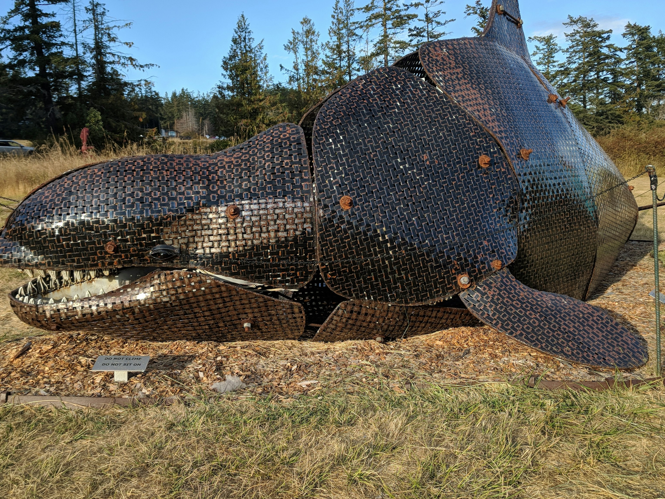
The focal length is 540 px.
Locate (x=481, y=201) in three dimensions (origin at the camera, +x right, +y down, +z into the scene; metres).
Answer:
(1.16, -0.38, 4.34)

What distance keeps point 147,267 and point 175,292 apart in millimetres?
363

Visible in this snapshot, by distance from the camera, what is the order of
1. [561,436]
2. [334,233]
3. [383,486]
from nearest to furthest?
1. [383,486]
2. [561,436]
3. [334,233]

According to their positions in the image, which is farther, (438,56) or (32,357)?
(438,56)

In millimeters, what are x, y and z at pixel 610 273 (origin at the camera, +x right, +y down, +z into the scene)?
(3655, 313, 7409)

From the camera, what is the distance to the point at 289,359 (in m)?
4.22

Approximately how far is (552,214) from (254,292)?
271 cm

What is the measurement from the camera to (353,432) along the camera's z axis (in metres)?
3.26

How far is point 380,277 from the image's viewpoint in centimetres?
401

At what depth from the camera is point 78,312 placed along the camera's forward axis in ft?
12.3

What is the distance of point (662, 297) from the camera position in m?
5.99

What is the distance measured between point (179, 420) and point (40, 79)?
3129cm

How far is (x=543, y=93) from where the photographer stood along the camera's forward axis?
5666 mm

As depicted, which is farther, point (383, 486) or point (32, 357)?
point (32, 357)

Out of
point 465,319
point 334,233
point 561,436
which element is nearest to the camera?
point 561,436

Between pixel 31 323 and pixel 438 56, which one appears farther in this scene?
pixel 438 56

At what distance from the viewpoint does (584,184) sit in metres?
5.31

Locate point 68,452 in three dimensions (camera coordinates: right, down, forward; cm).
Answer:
(-147, 112, 295)

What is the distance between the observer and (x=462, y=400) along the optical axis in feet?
12.0

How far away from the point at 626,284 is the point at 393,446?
4871 mm

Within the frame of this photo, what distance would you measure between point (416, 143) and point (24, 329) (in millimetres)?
4049

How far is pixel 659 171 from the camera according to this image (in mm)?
22876

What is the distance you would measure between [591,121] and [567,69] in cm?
789
